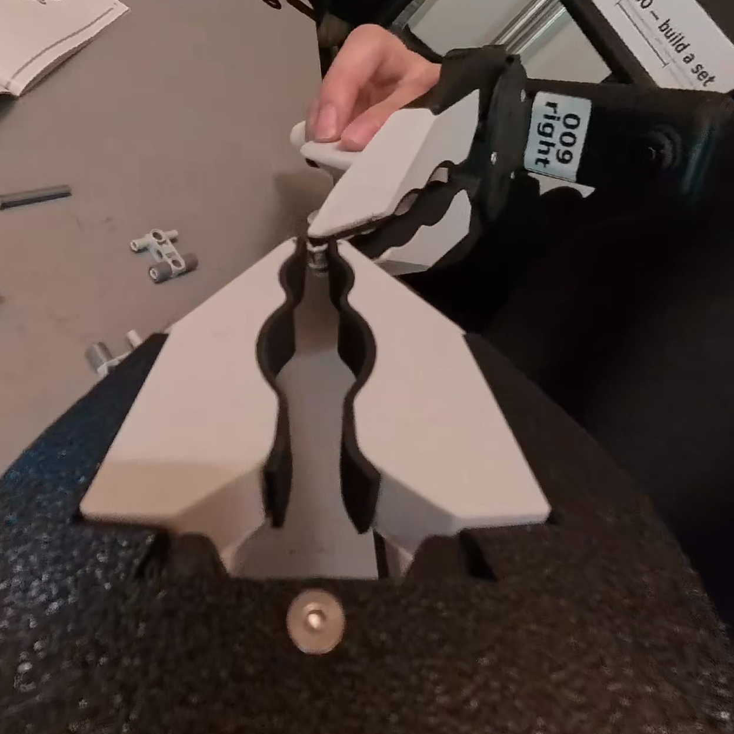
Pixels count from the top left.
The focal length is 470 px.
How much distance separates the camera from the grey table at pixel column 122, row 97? ~9.2 inches.
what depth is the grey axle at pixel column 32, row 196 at ~6.9 inches.
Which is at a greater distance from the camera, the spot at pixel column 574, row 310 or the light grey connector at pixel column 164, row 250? The spot at pixel column 574, row 310.
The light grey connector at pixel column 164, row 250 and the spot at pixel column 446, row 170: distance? ~5.4 inches.
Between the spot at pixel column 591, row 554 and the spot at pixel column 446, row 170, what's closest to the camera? The spot at pixel column 591, row 554.
